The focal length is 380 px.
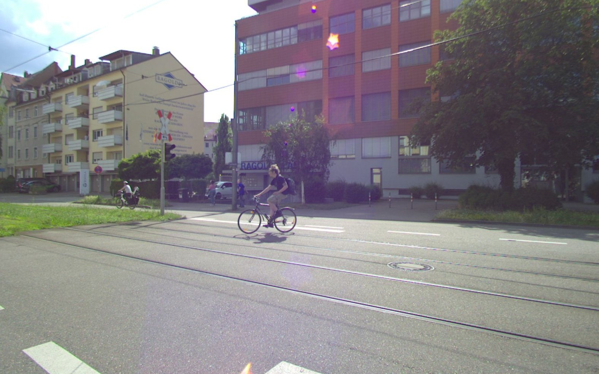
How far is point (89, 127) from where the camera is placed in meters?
47.7

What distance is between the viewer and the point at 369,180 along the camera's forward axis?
38.0 meters

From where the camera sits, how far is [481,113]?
19220mm

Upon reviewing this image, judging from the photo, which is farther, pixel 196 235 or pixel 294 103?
pixel 294 103

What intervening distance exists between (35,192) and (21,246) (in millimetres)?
43181

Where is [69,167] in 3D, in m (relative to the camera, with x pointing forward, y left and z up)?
(48.48, 30.69, 2.49)

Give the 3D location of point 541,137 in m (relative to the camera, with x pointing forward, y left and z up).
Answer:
(18.80, -11.50, 2.31)

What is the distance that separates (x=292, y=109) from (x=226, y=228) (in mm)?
31250

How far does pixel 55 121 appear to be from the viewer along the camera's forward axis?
54437mm

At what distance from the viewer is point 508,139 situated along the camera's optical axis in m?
19.8

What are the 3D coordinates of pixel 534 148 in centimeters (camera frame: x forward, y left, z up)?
(2094, -1241, 200)

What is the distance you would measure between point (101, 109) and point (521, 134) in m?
44.8

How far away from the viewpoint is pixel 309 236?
1067 centimetres

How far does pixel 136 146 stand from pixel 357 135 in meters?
26.0

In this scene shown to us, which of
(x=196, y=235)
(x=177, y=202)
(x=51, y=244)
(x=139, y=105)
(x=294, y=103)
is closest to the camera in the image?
(x=51, y=244)

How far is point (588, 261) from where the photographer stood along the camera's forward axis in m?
7.47

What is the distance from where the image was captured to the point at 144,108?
148 feet

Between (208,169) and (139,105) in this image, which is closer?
(208,169)

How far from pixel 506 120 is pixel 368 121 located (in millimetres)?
19769

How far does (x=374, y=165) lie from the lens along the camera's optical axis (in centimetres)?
3774

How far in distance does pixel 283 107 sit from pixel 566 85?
27.5 meters

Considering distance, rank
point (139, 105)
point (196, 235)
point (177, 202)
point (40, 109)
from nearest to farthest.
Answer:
point (196, 235)
point (177, 202)
point (139, 105)
point (40, 109)

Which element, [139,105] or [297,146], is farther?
[139,105]
